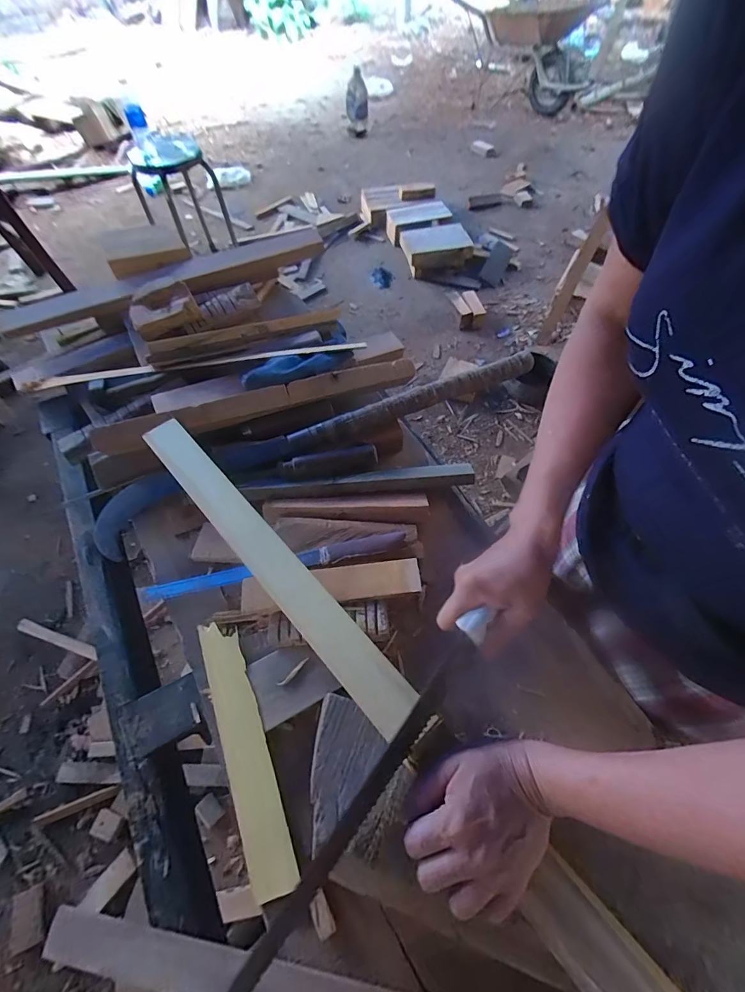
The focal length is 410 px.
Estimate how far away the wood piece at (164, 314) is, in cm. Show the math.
Endpoints: (131, 324), (194, 297)
Physical size ≈ 11.4 cm
Apparent size = sqrt((194 - 131)^2 + (324 - 297)^2) = 69 px
Distance = focal length * physical size / apparent size = 410 * 11.4 / 69 = 67.7 cm
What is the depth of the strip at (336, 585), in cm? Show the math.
Endpoints: (240, 598), (420, 575)
Physical size ≈ 20.9 cm
Apparent size = sqrt((420 - 240)^2 + (598 - 575)^2) = 181 px
Distance = focal length * physical size / apparent size = 410 * 20.9 / 181 = 47.3 cm
